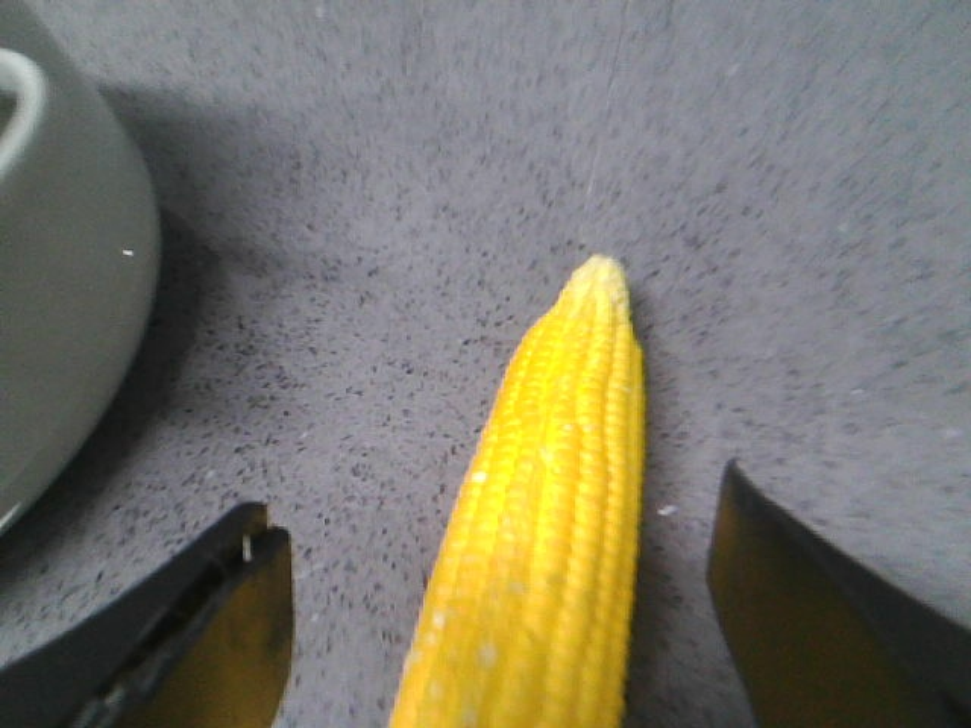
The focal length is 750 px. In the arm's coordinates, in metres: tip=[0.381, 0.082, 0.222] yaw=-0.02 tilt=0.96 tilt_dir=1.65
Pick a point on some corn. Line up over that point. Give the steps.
Corn: at (537, 533)
Where the gripper would land: (538, 640)
Offset right in the image ≈ 0.002 m
Offset up in the image ≈ 0.024 m
Image right, in the arm's axes = (cos(yaw), sin(yaw)) = (cos(-0.02), sin(-0.02)) = (1.000, -0.020)
Image up, in the arm's axes = (-sin(yaw), cos(yaw)) = (0.020, 1.000)
Move = offset right × image right + offset up × image up = 0.002 × (1.000, -0.020) + 0.024 × (0.020, 1.000) = (0.002, 0.024) m
Target = tip + move = (0.381, 0.082) + (0.002, 0.024) = (0.383, 0.106) m
Length of the move = √(0.002² + 0.024²) = 0.024 m
Lined up already (within 0.02 m)? 0.024 ≥ 0.02, so no
